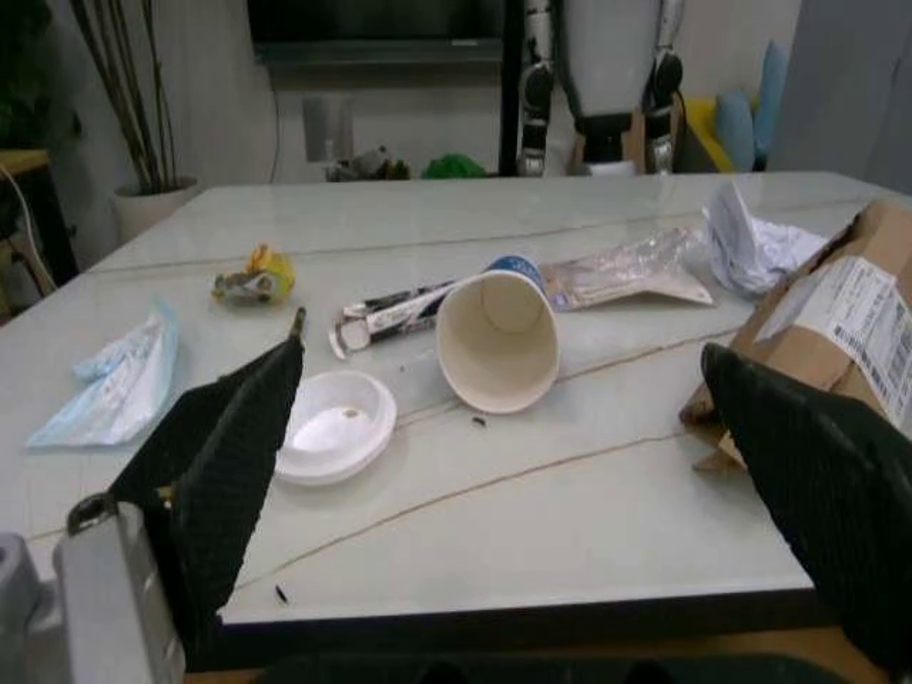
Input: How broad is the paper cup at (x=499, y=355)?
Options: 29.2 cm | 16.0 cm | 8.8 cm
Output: 8.8 cm
